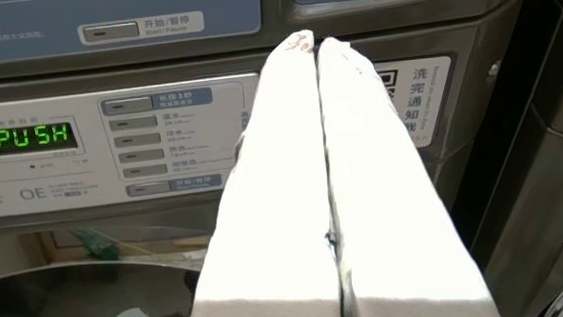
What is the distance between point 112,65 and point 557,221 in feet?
1.397

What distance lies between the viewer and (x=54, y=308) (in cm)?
59.5

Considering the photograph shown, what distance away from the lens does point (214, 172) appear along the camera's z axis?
0.432 m

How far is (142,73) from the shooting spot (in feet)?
1.152

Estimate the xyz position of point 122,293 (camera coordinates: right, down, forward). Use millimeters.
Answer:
(-150, 125, 592)

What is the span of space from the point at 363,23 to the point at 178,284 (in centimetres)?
33.2

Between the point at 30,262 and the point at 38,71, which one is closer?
the point at 38,71

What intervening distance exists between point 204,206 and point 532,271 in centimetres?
36.4

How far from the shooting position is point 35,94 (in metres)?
0.352

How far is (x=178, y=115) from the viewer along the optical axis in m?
0.382

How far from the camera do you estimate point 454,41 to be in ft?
1.266

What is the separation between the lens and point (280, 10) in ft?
1.106

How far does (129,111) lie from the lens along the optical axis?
0.372 metres

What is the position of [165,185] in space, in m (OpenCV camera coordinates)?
(-0.081, 0.017, 0.431)

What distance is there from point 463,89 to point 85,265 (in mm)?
340

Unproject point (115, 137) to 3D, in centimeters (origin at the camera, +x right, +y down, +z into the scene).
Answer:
(-10.4, -1.4, 38.8)

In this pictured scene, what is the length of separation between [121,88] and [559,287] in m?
0.510

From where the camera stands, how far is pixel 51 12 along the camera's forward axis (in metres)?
0.308

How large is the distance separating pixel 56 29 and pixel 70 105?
0.058m
